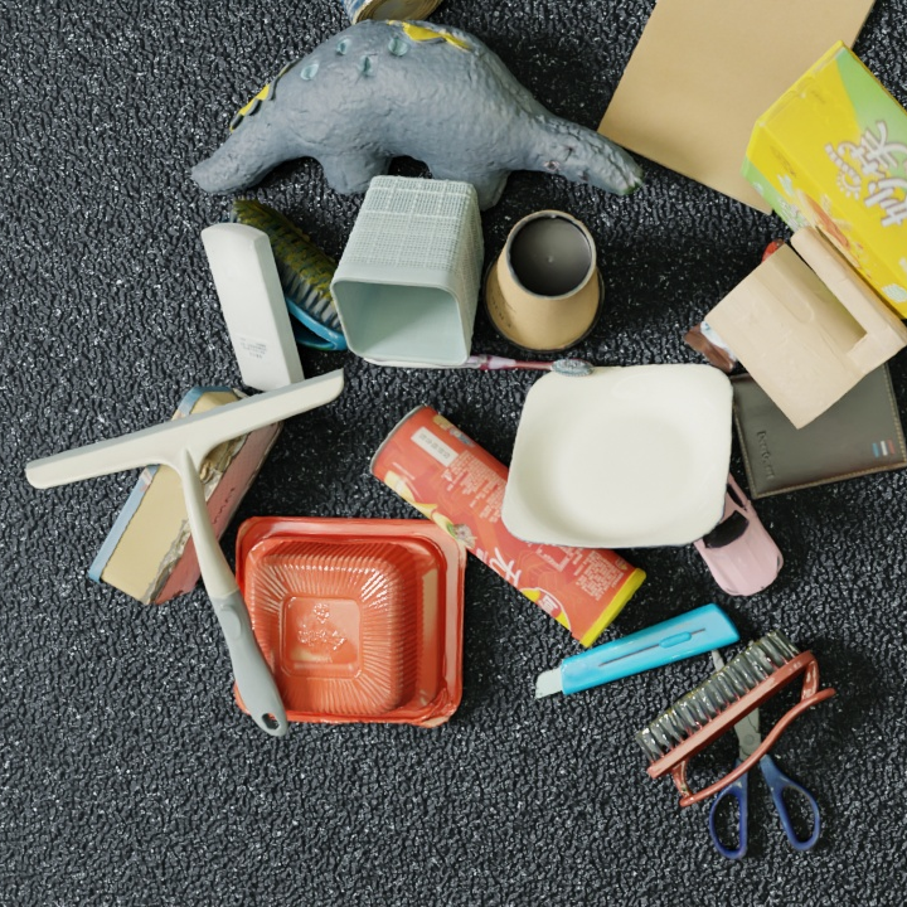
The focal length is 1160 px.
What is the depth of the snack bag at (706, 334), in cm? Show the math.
Edge pixels: (784, 242), (688, 345)
True span across the view ≈ 10.6 cm
Span in the image = sqrt((784 - 688)^2 + (345 - 242)^2) = 141 px
Distance = focal length * true span / span in the image = 1160 * 10.6 / 141 = 87.2 cm
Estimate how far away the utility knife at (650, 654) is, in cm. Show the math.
Edge pixels: (536, 686), (731, 621)
True span across the view ≈ 15.9 cm
Span in the image = sqrt((731 - 536)^2 + (686 - 621)^2) = 206 px
Distance = focal length * true span / span in the image = 1160 * 15.9 / 206 = 89.5 cm
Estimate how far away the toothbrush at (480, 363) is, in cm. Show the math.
Edge pixels: (366, 360), (591, 371)
True span across the view ≈ 17.4 cm
Span in the image = sqrt((591 - 366)^2 + (371 - 360)^2) = 225 px
Distance = focal length * true span / span in the image = 1160 * 17.4 / 225 = 89.7 cm
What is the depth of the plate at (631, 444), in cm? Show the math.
Edge pixels: (511, 456), (731, 456)
True span across the view ≈ 16.2 cm
Span in the image = 731 - 511 = 220 px
Distance = focal length * true span / span in the image = 1160 * 16.2 / 220 = 85.4 cm
